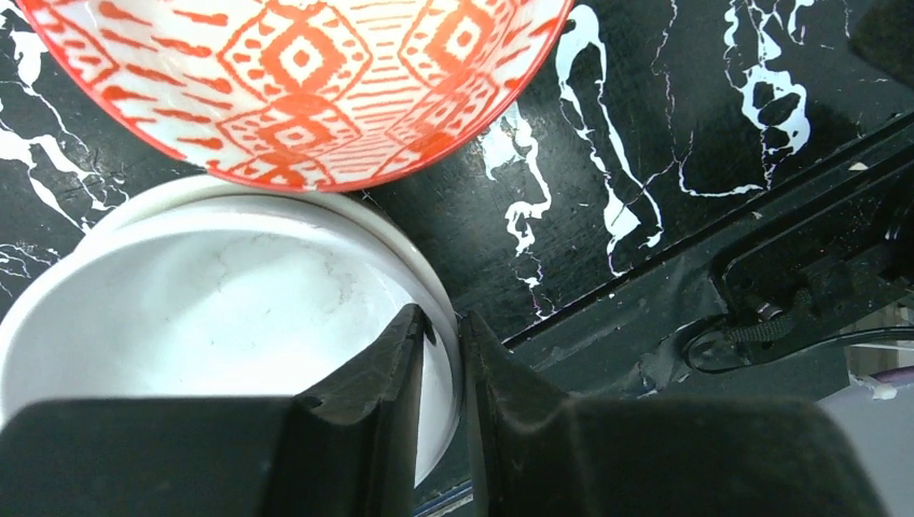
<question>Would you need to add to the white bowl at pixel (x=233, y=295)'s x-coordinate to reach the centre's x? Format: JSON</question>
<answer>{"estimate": "yes"}</answer>
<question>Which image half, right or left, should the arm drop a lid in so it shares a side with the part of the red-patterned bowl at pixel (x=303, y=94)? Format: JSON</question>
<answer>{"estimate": "left"}</answer>
